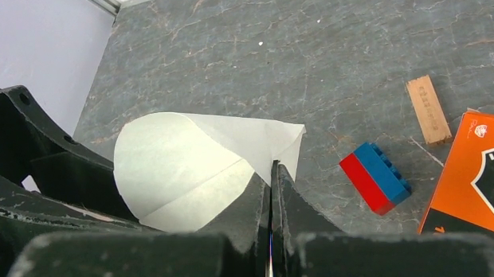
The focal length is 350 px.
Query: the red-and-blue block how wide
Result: Looks like 42 mm.
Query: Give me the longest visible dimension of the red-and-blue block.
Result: 67 mm end to end.
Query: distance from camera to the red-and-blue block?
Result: 335 mm.
